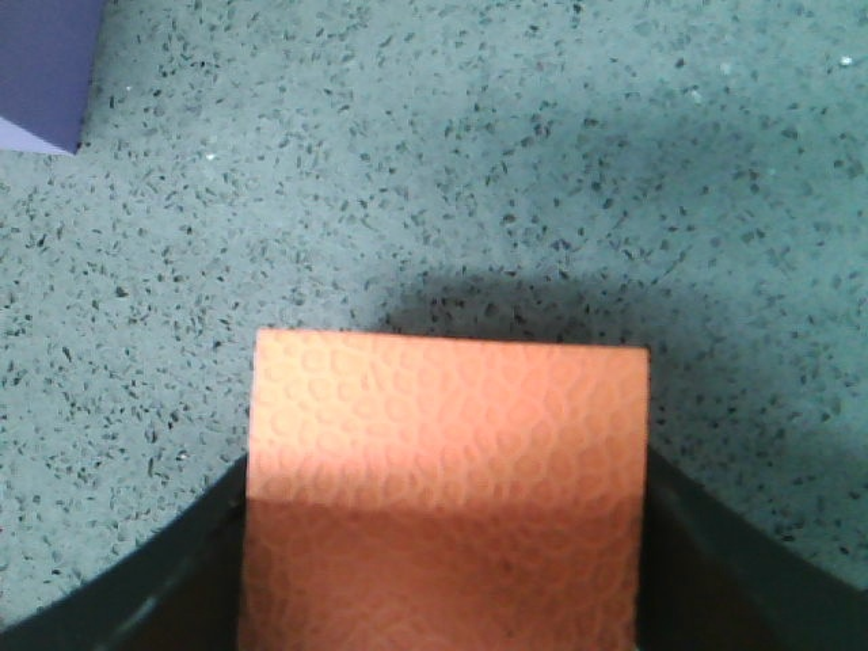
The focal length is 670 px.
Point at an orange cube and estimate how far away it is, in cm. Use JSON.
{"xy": [446, 495], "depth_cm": 9.0}
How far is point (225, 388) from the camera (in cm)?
17.0
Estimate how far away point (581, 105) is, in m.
0.166
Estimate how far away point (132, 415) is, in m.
0.173
